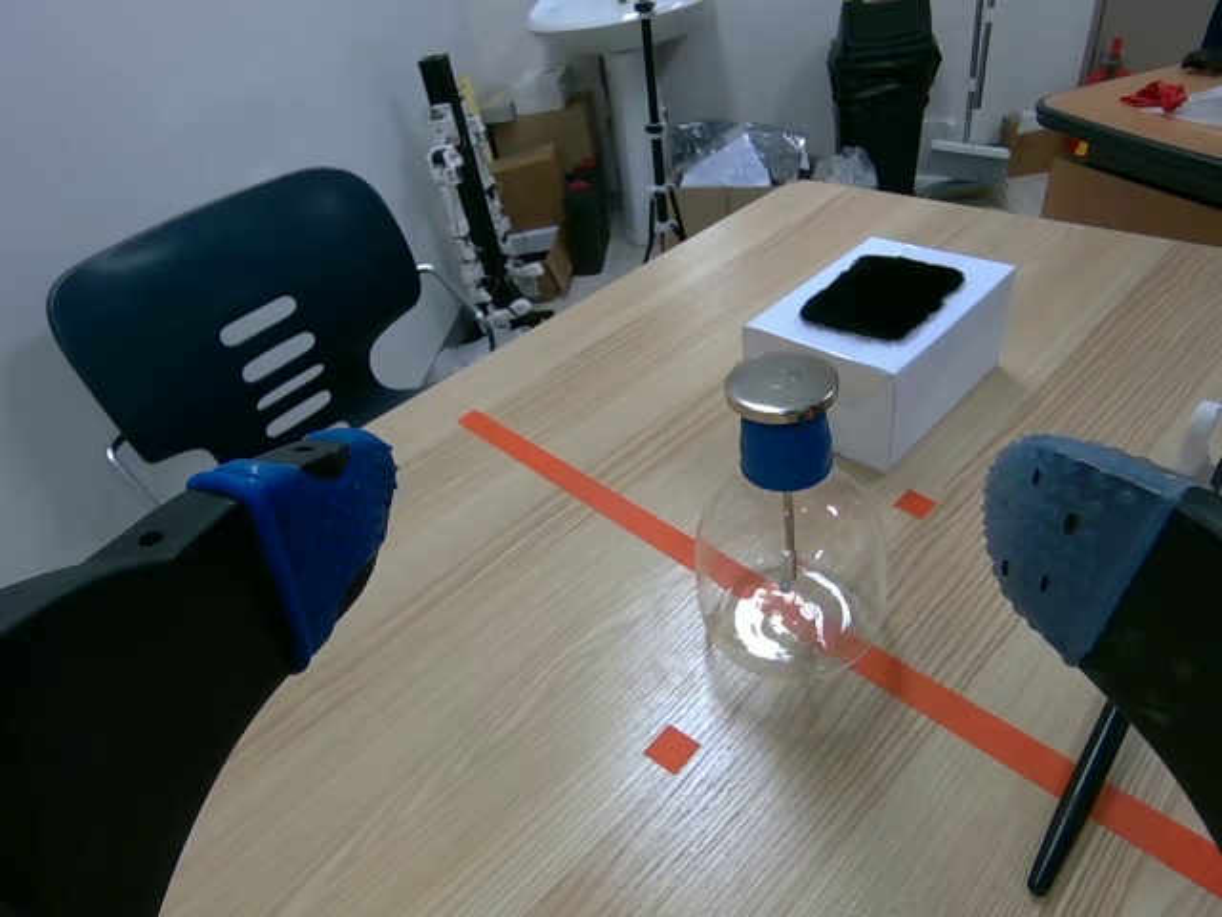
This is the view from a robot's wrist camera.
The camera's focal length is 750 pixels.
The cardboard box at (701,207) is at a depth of 2.263 m.
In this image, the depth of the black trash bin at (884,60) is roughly 2.198 m.
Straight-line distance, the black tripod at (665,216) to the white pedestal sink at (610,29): 0.611 m.
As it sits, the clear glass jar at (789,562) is 0.154 m tall.
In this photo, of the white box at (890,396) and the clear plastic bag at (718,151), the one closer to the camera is the white box.
